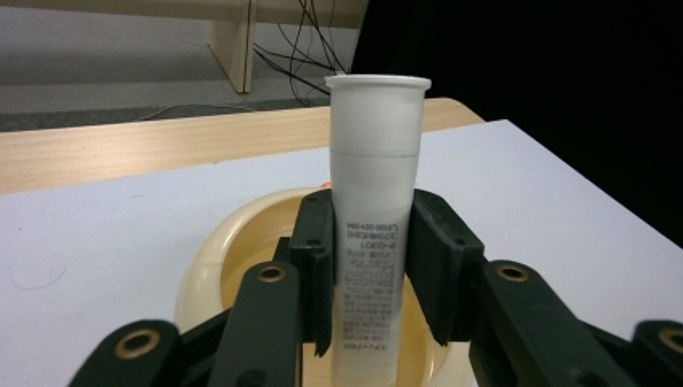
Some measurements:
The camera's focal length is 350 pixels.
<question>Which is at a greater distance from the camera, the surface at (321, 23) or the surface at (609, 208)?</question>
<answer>surface at (321, 23)</answer>
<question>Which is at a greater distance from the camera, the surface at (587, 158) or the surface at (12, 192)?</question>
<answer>surface at (587, 158)</answer>
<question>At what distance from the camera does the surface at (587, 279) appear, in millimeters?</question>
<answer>293</answer>
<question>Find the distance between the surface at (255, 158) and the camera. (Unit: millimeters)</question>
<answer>313</answer>
